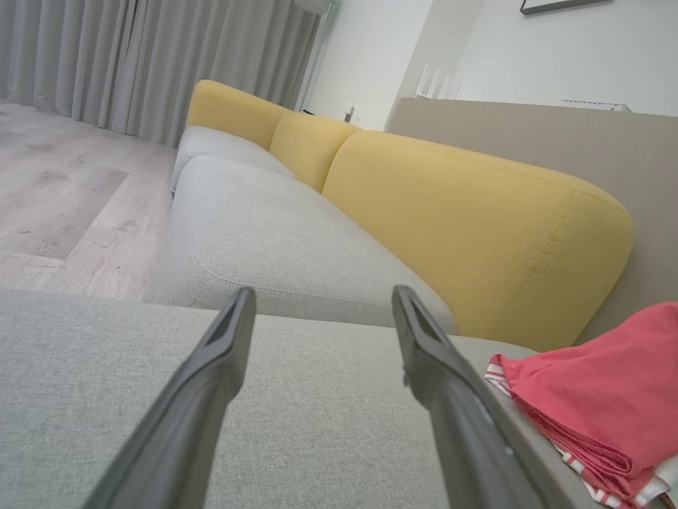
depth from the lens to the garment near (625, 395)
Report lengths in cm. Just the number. 31.8
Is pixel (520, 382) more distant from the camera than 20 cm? Yes
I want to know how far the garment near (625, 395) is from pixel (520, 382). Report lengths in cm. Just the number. 8.9
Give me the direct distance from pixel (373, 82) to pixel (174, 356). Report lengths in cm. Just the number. 212.5
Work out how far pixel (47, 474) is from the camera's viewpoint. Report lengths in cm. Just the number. 14.5
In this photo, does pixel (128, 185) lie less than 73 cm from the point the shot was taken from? No
